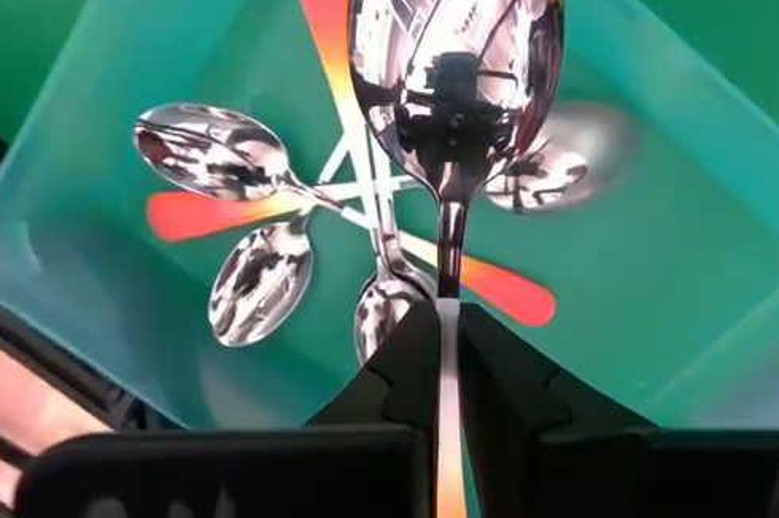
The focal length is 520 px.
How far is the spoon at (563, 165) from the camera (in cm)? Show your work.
True size ≈ 5.0 cm
Edges: (523, 213), (613, 108)
Size in pixels = √((613 − 523)² + (213 − 108)²) = 138 px
Depth = focal length × true size / size in pixels = 520 × 5.0 / 138 = 18.8 cm
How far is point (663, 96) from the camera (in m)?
0.187
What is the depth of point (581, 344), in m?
0.209
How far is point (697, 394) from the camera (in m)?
0.209
